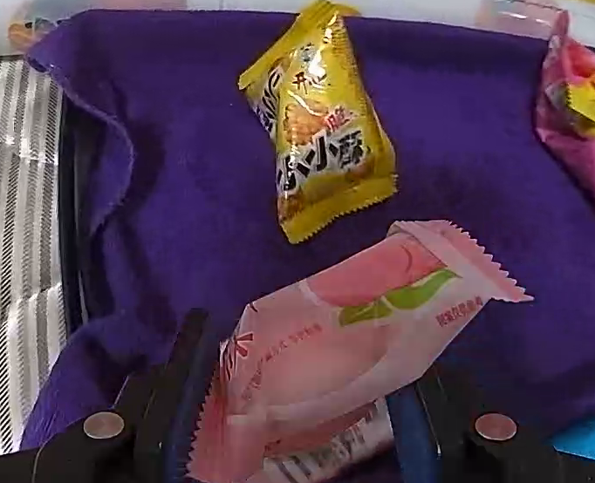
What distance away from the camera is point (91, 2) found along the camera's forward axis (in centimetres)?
20.5

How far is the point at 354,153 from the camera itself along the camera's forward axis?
212 mm

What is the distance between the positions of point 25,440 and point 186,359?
7.2cm

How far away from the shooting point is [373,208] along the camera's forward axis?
0.237m

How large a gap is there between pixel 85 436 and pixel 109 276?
11.0cm

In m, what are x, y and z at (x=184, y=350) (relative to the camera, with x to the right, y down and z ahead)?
(-0.021, 0.021, 0.099)

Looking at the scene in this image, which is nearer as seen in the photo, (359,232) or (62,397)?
(62,397)

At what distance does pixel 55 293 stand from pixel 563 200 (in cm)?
25.8

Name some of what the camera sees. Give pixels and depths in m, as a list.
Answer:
- pink snack pack (342,344): 0.095 m

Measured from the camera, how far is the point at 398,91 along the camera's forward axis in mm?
275

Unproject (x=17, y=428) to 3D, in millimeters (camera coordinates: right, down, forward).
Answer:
(-97, 67, 162)

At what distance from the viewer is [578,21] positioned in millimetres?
308

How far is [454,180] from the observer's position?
0.849 feet

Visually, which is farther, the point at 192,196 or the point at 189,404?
the point at 192,196

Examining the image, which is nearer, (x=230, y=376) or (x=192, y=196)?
(x=230, y=376)

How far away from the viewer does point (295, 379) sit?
0.094 metres

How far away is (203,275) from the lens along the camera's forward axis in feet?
0.662

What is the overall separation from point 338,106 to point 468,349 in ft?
0.377
